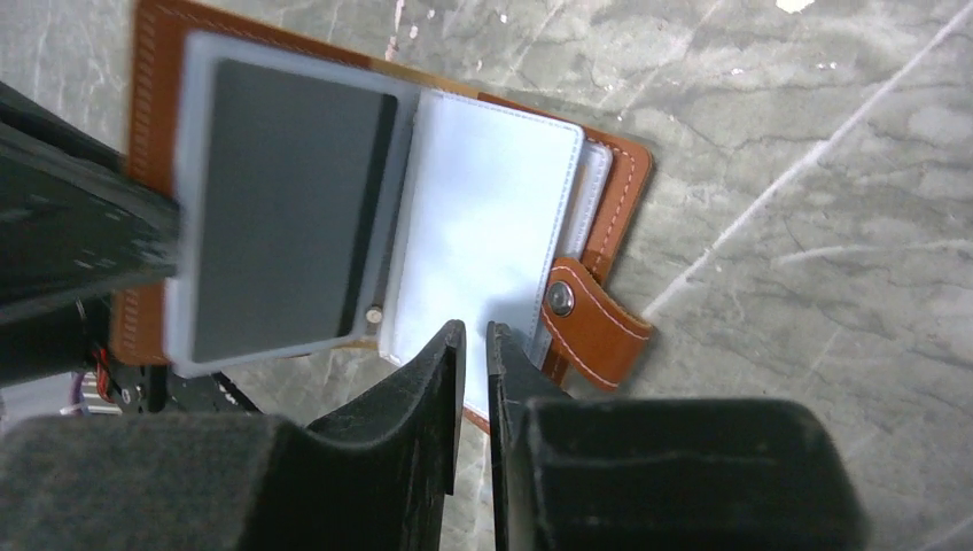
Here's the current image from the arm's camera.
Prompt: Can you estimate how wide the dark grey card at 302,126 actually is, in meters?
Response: Somewhere near 0.048 meters.

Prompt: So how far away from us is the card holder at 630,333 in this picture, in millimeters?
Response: About 127 millimeters.

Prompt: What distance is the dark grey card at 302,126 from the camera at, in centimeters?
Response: 13.4 centimeters from the camera.

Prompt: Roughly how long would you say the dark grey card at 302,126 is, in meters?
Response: Maybe 0.083 meters.

